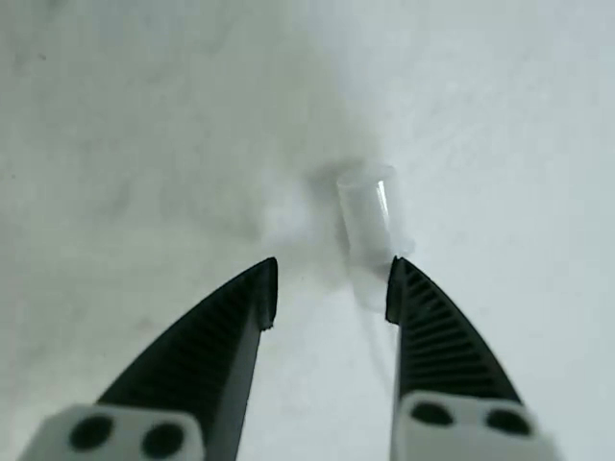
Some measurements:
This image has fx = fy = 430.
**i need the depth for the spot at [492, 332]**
0.191 metres

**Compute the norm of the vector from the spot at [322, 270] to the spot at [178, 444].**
0.097 metres

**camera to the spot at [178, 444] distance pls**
0.075 metres

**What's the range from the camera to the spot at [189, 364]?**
0.096 metres

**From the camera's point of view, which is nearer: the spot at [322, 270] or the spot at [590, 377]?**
the spot at [322, 270]

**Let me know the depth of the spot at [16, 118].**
0.129 metres

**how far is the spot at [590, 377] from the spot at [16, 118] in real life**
0.259 metres

